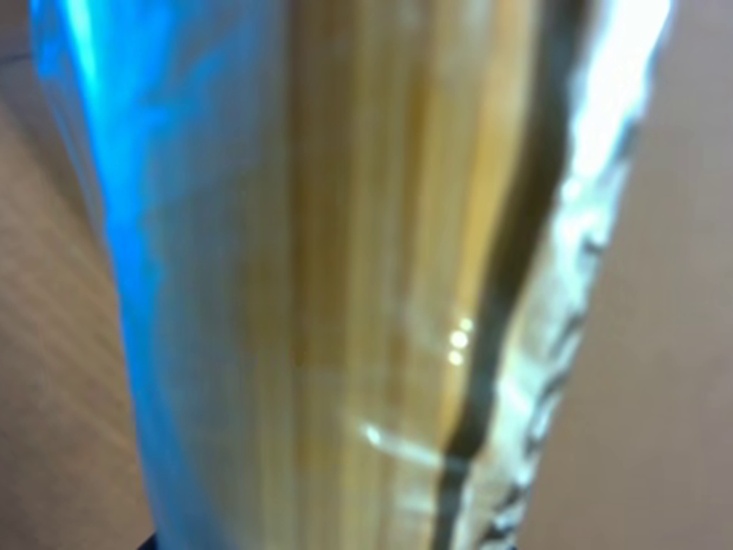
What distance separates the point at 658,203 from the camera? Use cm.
22.0
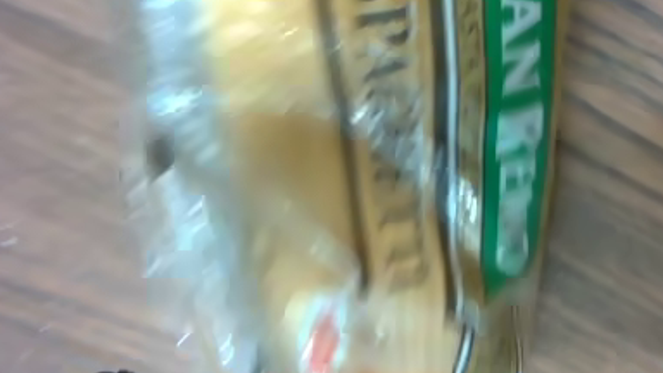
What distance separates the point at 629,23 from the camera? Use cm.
10.6
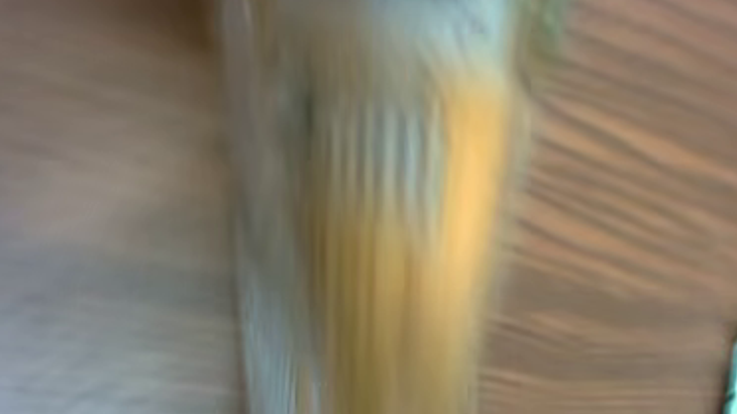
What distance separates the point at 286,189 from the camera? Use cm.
16.3
